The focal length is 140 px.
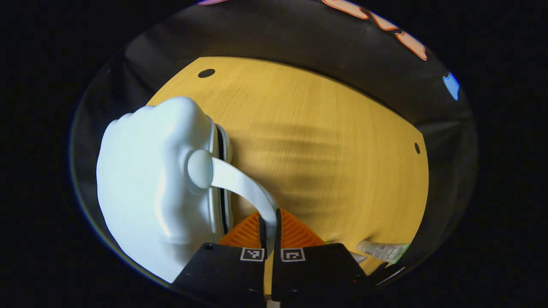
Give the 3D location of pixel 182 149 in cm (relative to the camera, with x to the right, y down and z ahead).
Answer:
(-8.5, -0.6, 10.5)

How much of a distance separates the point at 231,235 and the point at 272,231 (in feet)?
0.126

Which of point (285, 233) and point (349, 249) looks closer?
point (285, 233)

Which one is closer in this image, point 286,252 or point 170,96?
point 286,252

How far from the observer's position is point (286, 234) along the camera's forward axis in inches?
3.61

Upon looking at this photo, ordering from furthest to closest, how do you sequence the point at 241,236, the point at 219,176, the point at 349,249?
the point at 349,249 → the point at 219,176 → the point at 241,236

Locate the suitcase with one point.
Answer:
(150,188)

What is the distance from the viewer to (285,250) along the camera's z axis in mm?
65

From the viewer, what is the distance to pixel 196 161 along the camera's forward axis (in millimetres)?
109

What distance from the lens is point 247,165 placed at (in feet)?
0.698

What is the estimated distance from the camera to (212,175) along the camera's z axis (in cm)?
12.0

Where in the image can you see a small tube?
(382, 250)

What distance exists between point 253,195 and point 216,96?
256mm

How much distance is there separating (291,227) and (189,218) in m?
0.097

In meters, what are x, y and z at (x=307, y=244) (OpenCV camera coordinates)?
(0.024, 0.073, 0.076)

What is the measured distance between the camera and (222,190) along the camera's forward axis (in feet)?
0.478

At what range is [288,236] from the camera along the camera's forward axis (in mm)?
89

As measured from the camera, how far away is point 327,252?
5.8 cm

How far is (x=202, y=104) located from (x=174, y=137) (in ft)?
0.628
